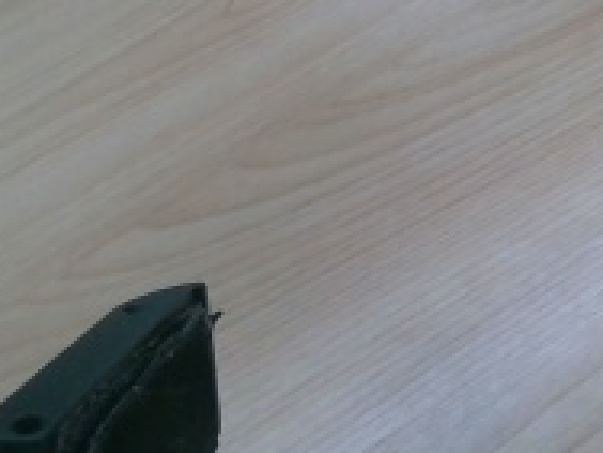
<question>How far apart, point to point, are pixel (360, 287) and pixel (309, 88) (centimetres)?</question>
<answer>6.6 centimetres</answer>
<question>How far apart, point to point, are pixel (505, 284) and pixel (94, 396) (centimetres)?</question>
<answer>11.7 centimetres</answer>
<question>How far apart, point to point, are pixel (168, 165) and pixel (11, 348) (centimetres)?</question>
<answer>6.2 centimetres</answer>
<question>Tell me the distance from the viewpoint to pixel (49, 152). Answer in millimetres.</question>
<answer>216 millimetres</answer>
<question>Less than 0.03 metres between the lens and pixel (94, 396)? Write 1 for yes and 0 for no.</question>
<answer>0</answer>
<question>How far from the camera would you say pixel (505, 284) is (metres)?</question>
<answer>0.165 metres</answer>
